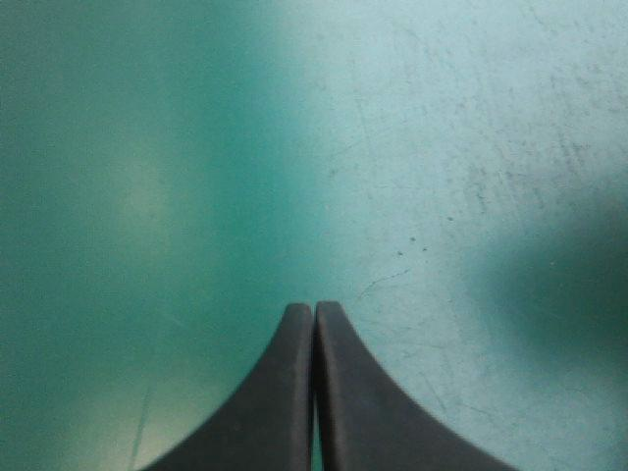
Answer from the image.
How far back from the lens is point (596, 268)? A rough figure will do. Point (596, 268) sits about 31 cm away.
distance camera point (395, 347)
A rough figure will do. Point (395, 347) sits about 31 cm away.
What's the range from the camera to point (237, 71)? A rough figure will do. I'd estimate 40 cm.
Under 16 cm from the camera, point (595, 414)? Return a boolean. false
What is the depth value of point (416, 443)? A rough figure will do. Roughly 6 cm from the viewpoint.
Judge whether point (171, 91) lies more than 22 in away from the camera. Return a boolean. false
